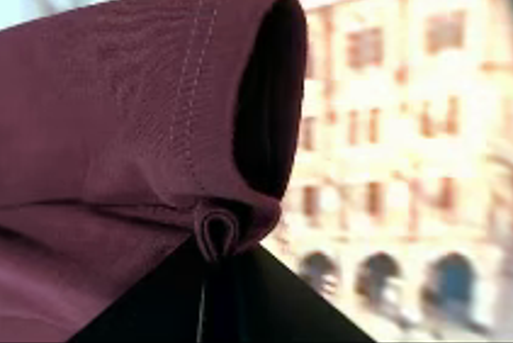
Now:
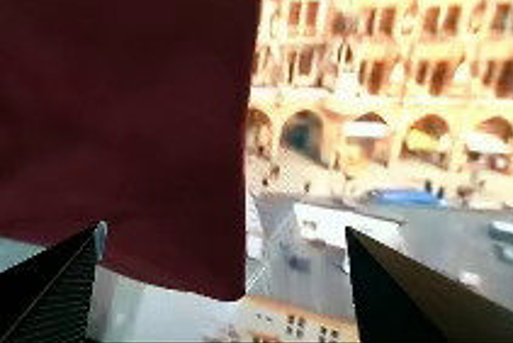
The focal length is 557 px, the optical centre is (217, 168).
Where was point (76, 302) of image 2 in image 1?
on the gripper
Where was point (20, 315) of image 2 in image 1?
on the gripper
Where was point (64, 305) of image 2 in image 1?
on the gripper
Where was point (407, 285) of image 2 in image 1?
on the gripper
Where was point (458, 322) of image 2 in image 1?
on the gripper
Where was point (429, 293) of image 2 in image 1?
on the gripper
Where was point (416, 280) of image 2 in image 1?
on the gripper
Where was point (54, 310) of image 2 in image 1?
on the gripper
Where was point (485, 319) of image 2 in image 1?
on the gripper
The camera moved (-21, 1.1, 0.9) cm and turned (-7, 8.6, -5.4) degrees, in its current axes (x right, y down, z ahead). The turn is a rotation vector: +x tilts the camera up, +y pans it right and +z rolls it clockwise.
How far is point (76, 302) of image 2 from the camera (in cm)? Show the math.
Same point in image 1: it moves with the camera, so can't triangulate
Depth by eye: about 14.5 cm
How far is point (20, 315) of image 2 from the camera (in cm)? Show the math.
Same point in image 1: it moves with the camera, so can't triangulate
Depth by eye: about 11.2 cm
